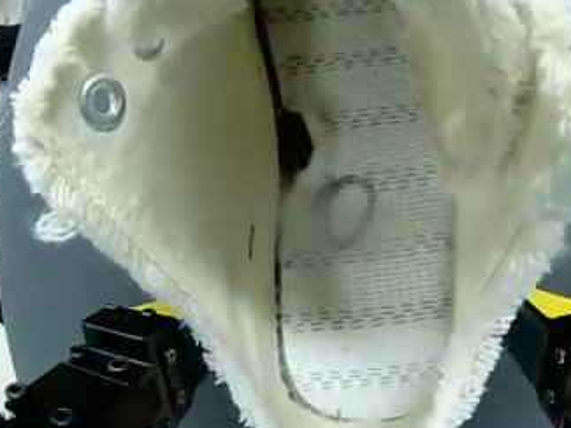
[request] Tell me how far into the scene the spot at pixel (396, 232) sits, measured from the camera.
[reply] 0.127 meters
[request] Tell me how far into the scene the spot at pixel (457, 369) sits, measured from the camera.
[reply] 0.080 meters
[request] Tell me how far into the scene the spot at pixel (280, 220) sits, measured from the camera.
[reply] 0.135 meters
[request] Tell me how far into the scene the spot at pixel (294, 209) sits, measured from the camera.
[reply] 0.134 meters
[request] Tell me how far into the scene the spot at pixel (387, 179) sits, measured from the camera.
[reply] 0.129 meters
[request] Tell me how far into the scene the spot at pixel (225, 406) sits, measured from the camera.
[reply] 0.153 meters
